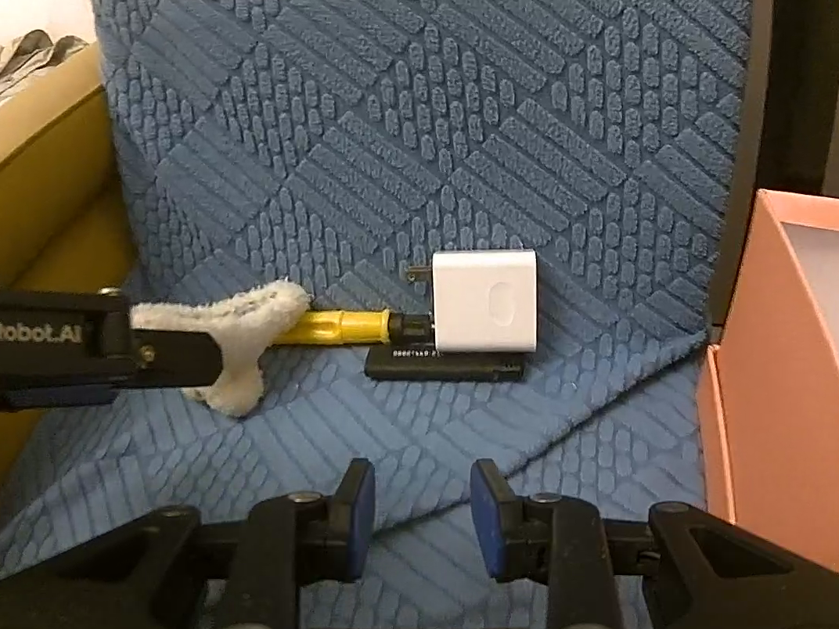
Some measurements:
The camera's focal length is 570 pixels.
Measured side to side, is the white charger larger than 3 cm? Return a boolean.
true

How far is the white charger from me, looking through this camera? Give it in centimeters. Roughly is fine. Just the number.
28

